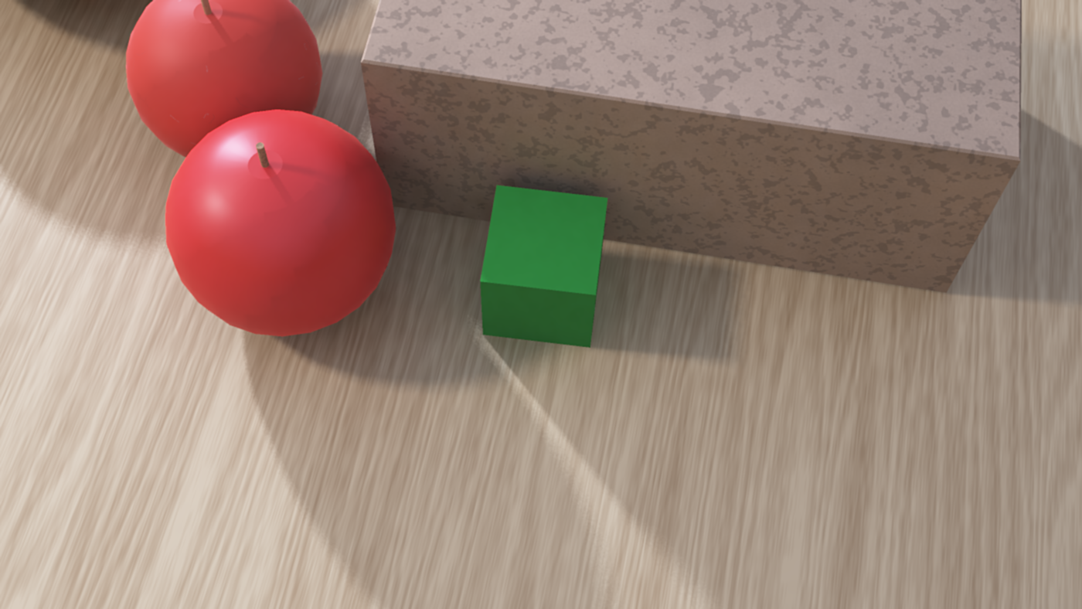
> What is the distance between the camera and the cube located at x=542, y=266, in inches? Tell me briefly.
It's roughly 17.7 inches from the lens.
> If I'm looking through this camera, how far away is the surface at x=951, y=154, in inches? Tell me briefly.
Approximately 16.5 inches.
> Estimate depth: the surface at x=682, y=88. (Unit: inches) Tell me briefly.
It's 16.8 inches away.
> From the camera's point of view, is the surface at x=501, y=454 more than 40 inches away?
No.
> how far past the surface at x=628, y=22 is the surface at x=1022, y=76, depth-wise
(Unit: inches) Tell me briefly.
It's 3.8 inches deeper.
> What's the range from the camera to the surface at x=171, y=168, in inches? Tell me briefly.
It's 20.1 inches away.
> Depth estimate for the surface at x=189, y=30, please. (Unit: inches) Tell me briefly.
18.2 inches, roughly.
> Calculate the distance from the surface at x=501, y=454 to the cube located at x=542, y=266. (Unit: inches) Tell me briefly.
It's about 2.5 inches.
